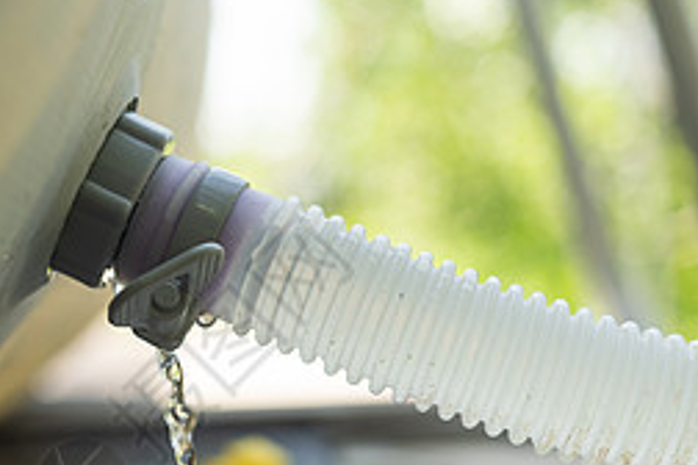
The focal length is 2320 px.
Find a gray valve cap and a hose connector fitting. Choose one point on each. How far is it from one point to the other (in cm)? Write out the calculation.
Gray valve cap: at (109, 197), depth ≈ 71.6 cm
Hose connector fitting: at (148, 231), depth ≈ 72.0 cm
Gap in the image plane ≈ 1.6 cm
Depth gap = 72.0 - 71.6 = 0.4 cm
Distance = sqrt(gap in the image plane^2 + depth gap^2) = sqrt(1.6^2 + 0.4^2) = 1.6 cm
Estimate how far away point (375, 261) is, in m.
0.727
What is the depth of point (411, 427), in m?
1.391
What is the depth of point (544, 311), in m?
0.732
